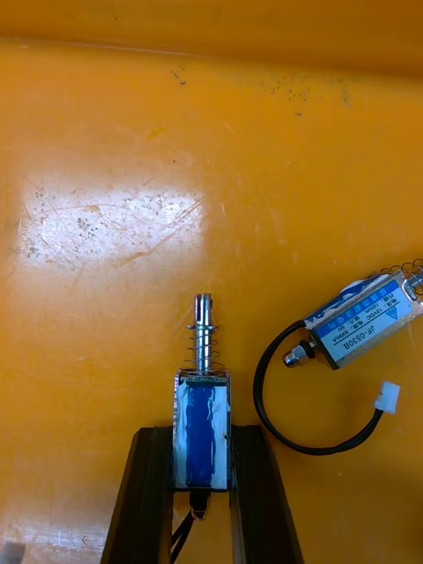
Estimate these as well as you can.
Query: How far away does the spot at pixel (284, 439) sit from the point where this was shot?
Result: 0.103 metres.
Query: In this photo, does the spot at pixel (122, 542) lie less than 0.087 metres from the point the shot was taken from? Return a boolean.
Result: True
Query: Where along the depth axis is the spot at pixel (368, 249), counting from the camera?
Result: About 0.106 metres.
